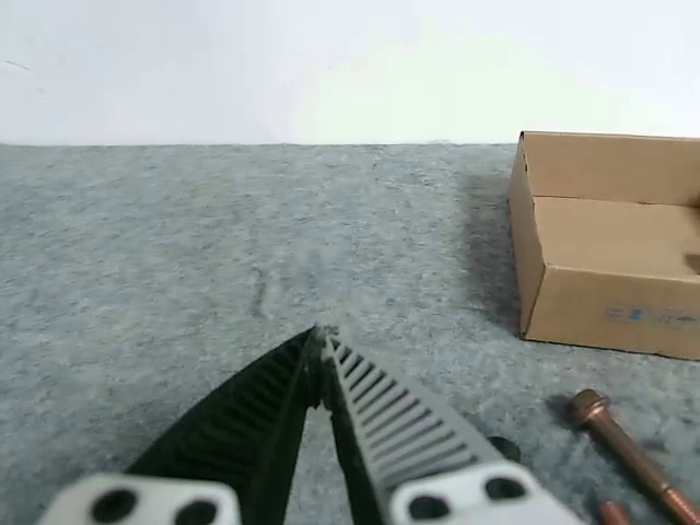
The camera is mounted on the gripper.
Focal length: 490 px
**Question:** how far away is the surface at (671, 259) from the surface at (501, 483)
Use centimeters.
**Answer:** 29.2 cm

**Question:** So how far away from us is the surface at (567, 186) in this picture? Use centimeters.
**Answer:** 35.6 cm

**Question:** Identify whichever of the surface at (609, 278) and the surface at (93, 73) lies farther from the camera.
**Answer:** the surface at (93, 73)

